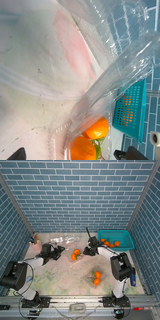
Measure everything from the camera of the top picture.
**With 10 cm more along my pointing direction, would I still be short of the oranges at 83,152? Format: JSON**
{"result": false}

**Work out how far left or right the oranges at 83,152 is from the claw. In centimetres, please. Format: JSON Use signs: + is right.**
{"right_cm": 1.3}

